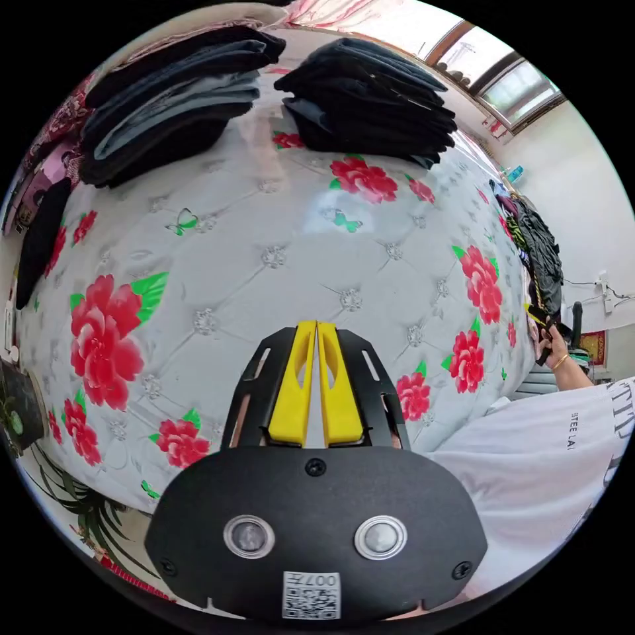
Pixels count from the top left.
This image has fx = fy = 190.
Which is the closer of the two, the spot at (394, 268) or the spot at (206, 399)?
=> The spot at (206, 399).
Which is farther out, the spot at (363, 321) or the spot at (226, 316)?
=> The spot at (363, 321).
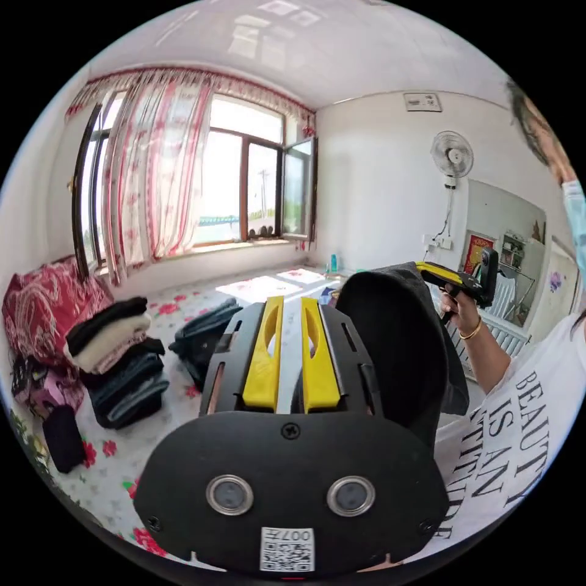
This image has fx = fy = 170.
Which is the closer of the two, the spot at (397, 217) or the spot at (275, 157)?
=> The spot at (397, 217).
Which is farther out, the spot at (290, 372) or the spot at (262, 166)?
=> The spot at (262, 166).
